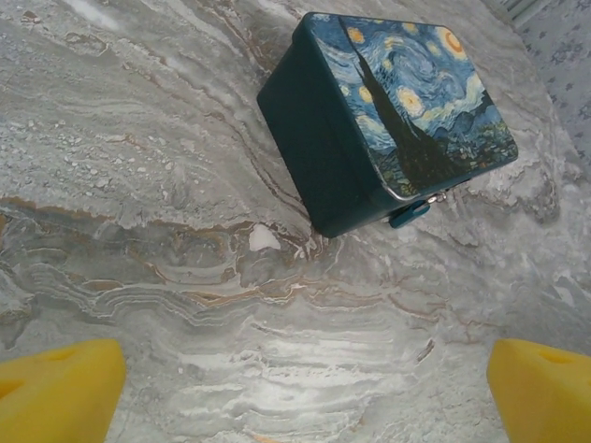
**What is the direct line distance between the spot located at (409, 215) and point (353, 21)? Reply in plain English.**
Going straight from the spot located at (409, 215) to point (353, 21) covers 0.143 meters.

**So is the Starry-Night-painted box located at (389, 109) further from the camera than 0.54 meters, would you say?**
no

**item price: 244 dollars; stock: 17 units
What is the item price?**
The item price is 244 dollars.

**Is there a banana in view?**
No, there is no banana in view.

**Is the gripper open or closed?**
The gripper is open.

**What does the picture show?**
A dark teal box with a Starry Night-style painting on its lid sits on a grey marbled surface, with yellow gripper fingers at the lower corners.

